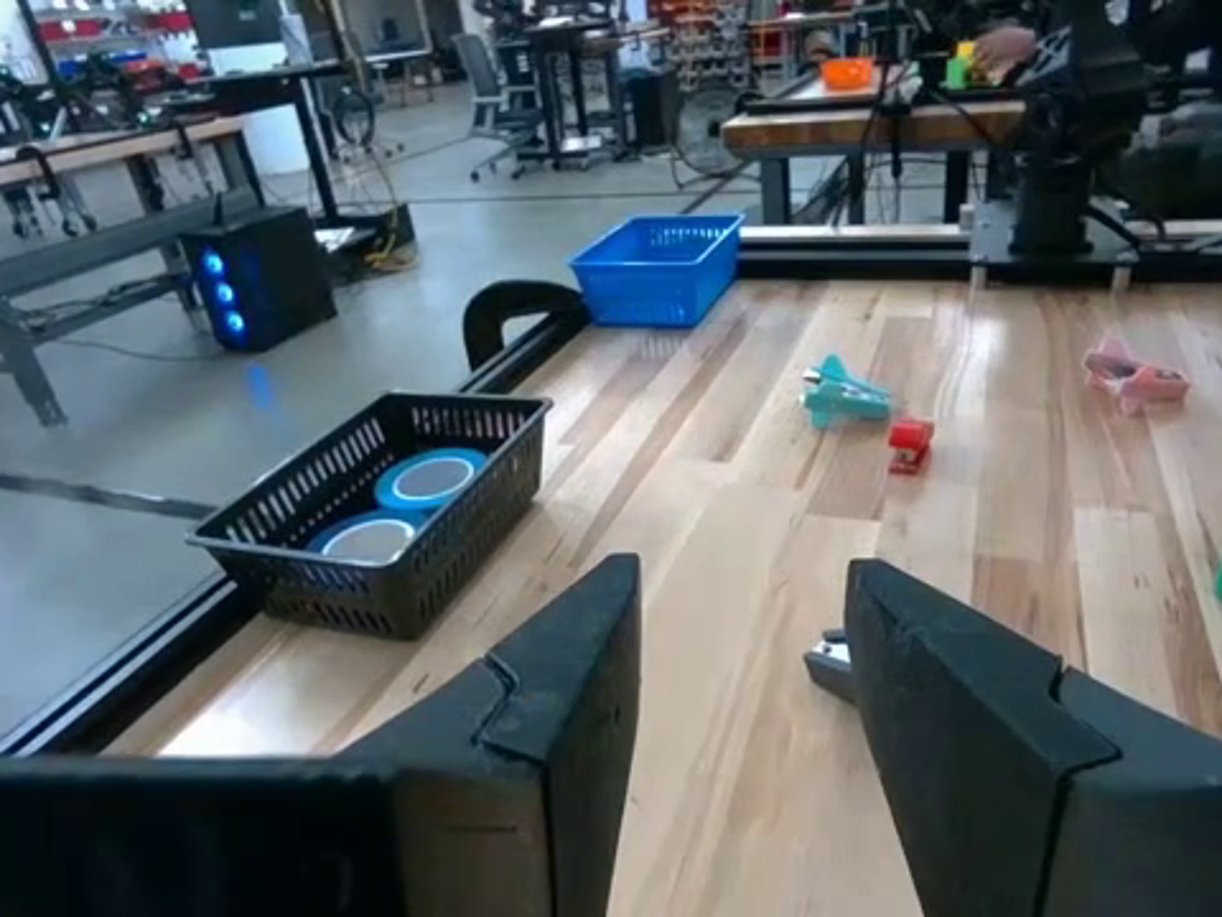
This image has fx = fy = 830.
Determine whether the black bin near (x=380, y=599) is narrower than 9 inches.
yes

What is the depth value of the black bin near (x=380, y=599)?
approx. 13.8 inches

